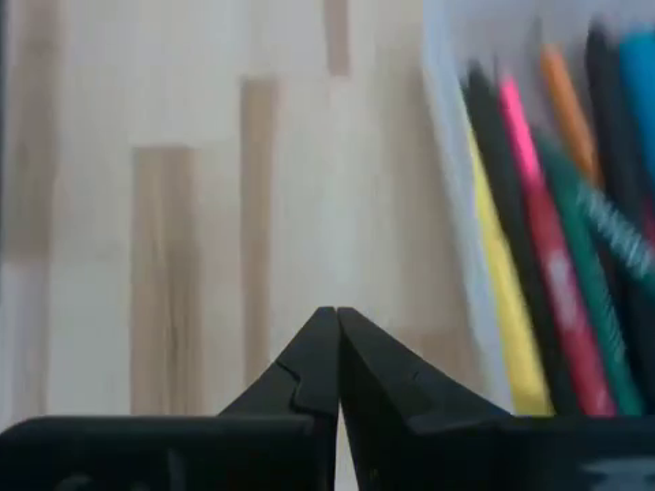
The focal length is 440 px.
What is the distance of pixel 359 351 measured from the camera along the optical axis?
0.081 m

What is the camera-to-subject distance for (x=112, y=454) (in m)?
0.034

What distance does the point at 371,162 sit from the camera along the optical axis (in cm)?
17.8

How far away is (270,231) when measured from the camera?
174 millimetres

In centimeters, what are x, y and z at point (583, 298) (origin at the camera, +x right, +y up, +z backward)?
(8.6, -1.8, -15.6)

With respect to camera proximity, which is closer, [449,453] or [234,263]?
[449,453]

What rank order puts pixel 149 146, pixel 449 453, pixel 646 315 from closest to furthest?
pixel 449 453
pixel 646 315
pixel 149 146

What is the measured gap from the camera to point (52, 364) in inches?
6.46

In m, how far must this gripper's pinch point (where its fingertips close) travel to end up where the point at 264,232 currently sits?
0.073

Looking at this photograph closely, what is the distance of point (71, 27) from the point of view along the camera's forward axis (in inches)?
6.94

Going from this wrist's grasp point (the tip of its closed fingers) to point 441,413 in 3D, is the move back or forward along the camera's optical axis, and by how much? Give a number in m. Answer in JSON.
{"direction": "back", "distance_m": 0.051}

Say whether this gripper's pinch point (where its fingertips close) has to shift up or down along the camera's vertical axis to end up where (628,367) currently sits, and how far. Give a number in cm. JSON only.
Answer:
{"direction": "down", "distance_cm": 2.1}

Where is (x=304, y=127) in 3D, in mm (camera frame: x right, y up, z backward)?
(-9, 47, -178)

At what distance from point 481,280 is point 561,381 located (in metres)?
0.042

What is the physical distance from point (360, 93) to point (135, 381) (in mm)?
145

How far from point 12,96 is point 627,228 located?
23.9cm

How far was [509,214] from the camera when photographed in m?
0.166

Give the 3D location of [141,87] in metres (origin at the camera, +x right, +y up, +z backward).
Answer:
(-0.076, 0.065, -0.176)

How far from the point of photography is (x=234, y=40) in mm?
180

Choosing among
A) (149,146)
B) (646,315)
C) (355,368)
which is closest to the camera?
(355,368)

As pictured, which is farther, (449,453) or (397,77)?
(397,77)

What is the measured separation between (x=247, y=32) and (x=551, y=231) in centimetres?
14.0

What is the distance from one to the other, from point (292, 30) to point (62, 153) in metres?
0.107

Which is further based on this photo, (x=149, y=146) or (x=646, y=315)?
(x=149, y=146)

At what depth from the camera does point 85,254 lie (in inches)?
6.63

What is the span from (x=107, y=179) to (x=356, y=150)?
101mm

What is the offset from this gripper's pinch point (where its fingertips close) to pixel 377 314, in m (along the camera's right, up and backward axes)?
(0.017, -0.007, -0.064)
